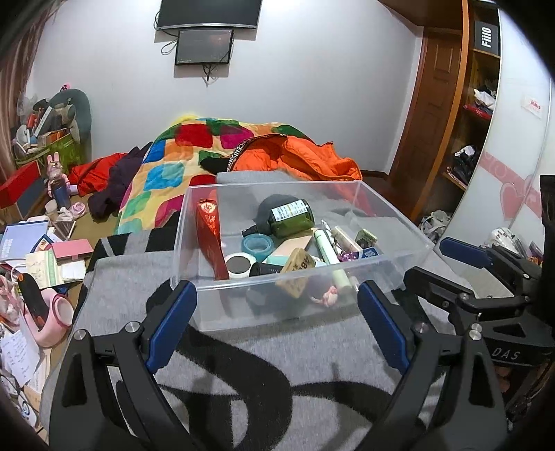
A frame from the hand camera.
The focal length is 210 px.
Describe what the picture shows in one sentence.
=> A clear plastic bin full of assorted small items sits on a grey and black patterned cover in a cluttered room, with black gripper parts in the foreground and colourful fabric behind the bin.
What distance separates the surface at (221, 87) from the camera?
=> Around 1.35 m
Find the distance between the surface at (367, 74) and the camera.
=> Around 1.54 m
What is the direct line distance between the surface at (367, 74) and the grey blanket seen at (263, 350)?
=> Around 2.24 m
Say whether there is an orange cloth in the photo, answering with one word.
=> Yes
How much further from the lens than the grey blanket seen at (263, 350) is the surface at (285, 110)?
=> Around 1.46 m
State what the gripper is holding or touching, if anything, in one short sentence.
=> The gripper does not appear to be holding anything.
